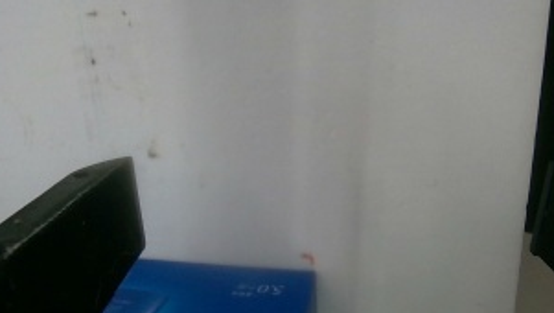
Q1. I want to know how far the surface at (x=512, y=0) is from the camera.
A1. I'd estimate 225 mm.

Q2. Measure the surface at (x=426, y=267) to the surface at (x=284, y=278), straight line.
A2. It's about 100 mm.

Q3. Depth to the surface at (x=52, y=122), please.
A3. Looks like 305 mm.

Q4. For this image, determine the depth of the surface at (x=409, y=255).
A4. I'd estimate 275 mm.

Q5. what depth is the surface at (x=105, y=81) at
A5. 288 mm.

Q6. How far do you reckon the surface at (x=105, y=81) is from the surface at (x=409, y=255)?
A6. Just about 246 mm.

